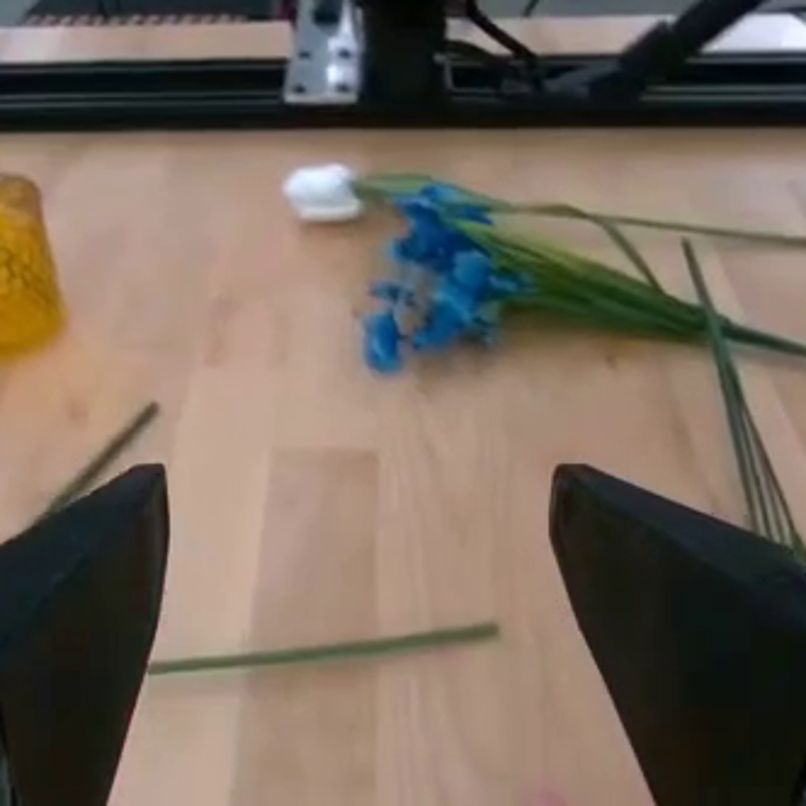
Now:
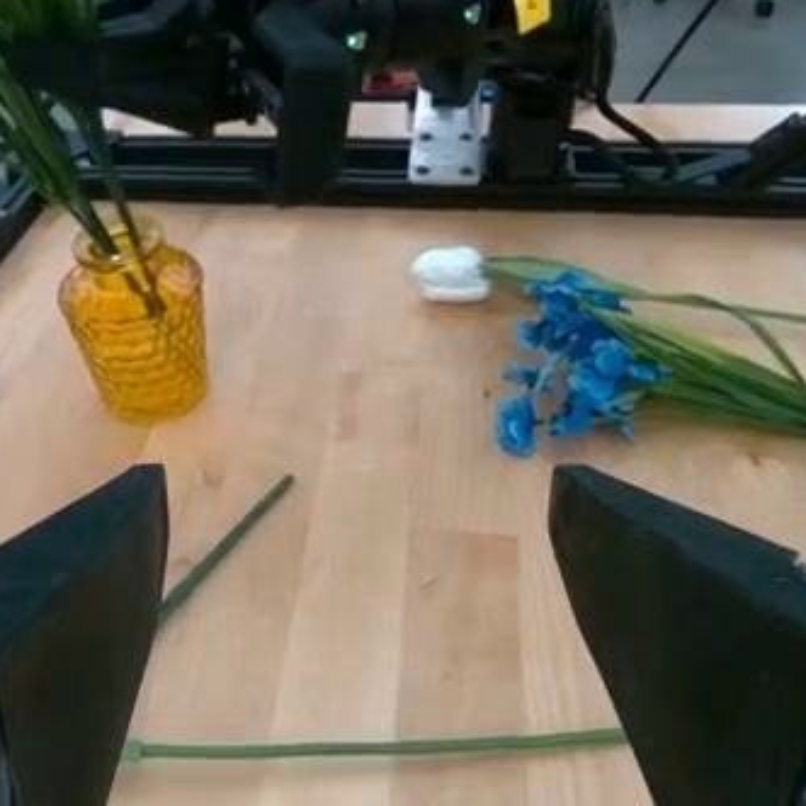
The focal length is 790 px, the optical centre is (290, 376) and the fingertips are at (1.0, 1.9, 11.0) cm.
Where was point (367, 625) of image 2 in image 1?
[228, 543]
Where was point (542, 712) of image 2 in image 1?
[393, 615]
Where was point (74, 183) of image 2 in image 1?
out of view
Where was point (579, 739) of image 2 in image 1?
[426, 640]
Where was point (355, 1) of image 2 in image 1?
out of view
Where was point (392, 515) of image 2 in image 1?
[256, 437]
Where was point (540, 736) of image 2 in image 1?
[390, 639]
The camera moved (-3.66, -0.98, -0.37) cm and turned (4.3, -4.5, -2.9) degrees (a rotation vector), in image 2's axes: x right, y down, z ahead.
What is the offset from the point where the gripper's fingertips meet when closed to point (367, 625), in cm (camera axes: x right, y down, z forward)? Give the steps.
In image 1: (228, 543)
Lens distortion: small
With the camera's turn undone = (228, 543) rotated by (-4.3, 4.5, 2.9) degrees = (280, 603)
Shift in x = 280 − 367 = -87 px
Pixels from centre = 280 − 290 = -10 px
Depth = (focal length × move right − pixels from centre × move ahead) / shift = (790 × (-3.66) − (-10) × (-0.37)) / (-87) = (-2891.4 − 3.7) / (-87) = -2895.1 / (-87) = 33.3 cm
Right of the camera = (x − centre x) × depth / focal length = (367 − 290) × 33.3 / 790 = 3.2 cm
Down from the camera = (y − centre y) × depth / focal length = (625 − 376) × 33.3 / 790 = 10.5 cm
From the fingertips = (right, down, depth) − fingertips = (3.2, 10.5, 33.3) − (1.0, 1.9, 11.0) = (2.2, 8.6, 22.3) cm
Is that point where the fingertips would close? no
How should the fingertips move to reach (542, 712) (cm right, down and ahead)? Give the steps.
In image 1: (393, 615)
Lens distortion: small
With the camera's turn undone = (393, 615) rotated by (-4.3, 4.5, 2.9) degrees = (446, 692)
Shift in x = 446 − 542 = -96 px
Pixels from centre = 446 − 290 = 156 px
Depth = (focal length × move right − pixels from centre × move ahead) / shift = (790 × (-3.66) − 156 × (-0.37)) / (-96) = (-2891.4 − (-57.72)) / (-96) = -2833.68 / (-96) = 29.5 cm
Right of the camera ≈ 9.5 cm
Down from the camera ≈ 12.7 cm
From the fingertips = (right, down, depth) − fingertips = (9.5, 12.7, 29.5) − (1.0, 1.9, 11.0) = (8.5, 10.8, 18.5) cm
Is that point where the fingertips would close? no
